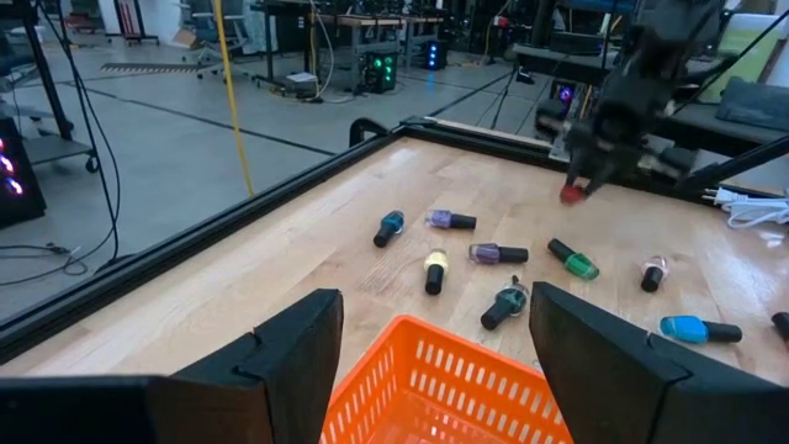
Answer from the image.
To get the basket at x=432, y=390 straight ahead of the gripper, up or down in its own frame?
down

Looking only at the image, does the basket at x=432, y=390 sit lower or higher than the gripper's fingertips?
lower

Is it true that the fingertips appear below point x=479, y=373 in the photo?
no

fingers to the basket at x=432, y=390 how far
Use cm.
18.7

